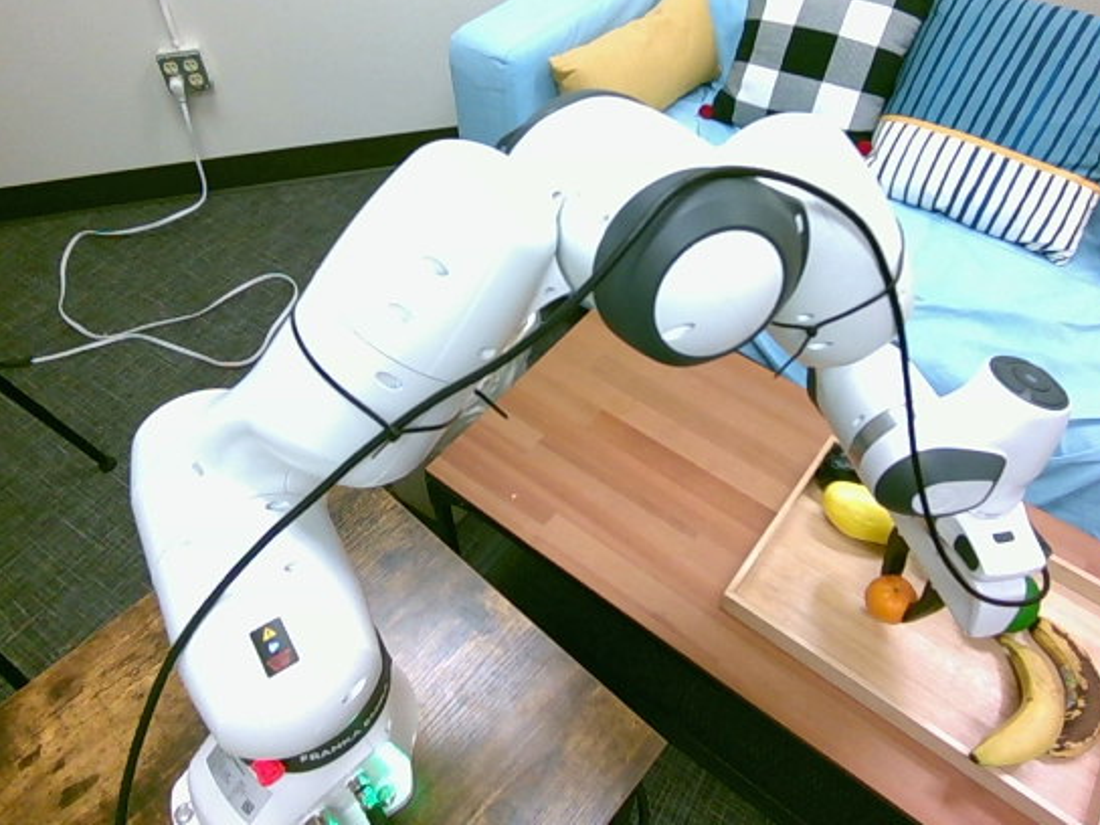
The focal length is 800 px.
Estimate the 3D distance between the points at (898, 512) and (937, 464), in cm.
6.0
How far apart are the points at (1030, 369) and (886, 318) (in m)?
0.256
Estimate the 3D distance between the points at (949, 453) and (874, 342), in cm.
19.1
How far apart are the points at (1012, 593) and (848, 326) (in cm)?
39.1
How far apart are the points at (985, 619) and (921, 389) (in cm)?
22.4
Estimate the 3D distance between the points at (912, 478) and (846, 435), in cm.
7.4
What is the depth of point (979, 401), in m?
0.658
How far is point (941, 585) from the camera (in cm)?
78.7
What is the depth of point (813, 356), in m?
0.533
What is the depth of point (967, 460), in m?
0.646
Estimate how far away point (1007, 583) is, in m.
0.717
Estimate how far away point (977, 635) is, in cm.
73.9
